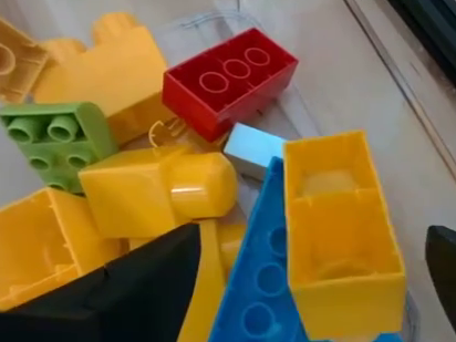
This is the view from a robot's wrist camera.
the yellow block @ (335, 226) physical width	0.032 m.
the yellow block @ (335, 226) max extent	0.070 m.
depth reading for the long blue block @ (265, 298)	0.139 m.
